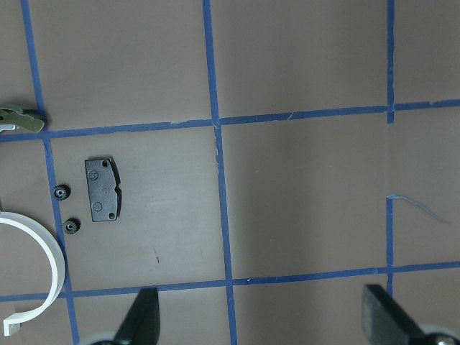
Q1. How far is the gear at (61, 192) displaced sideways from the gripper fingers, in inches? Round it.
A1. left by 10 in

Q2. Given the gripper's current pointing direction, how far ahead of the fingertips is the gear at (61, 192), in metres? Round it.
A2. 0.31 m

